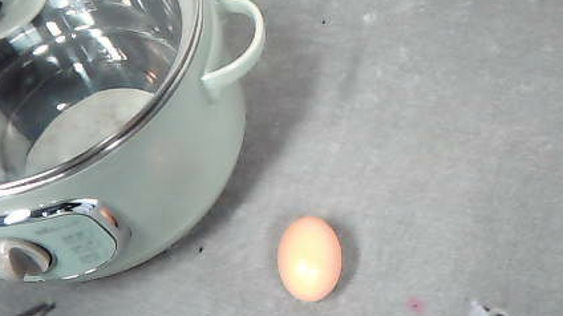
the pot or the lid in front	the pot
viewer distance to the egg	38 centimeters
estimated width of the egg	4 centimeters
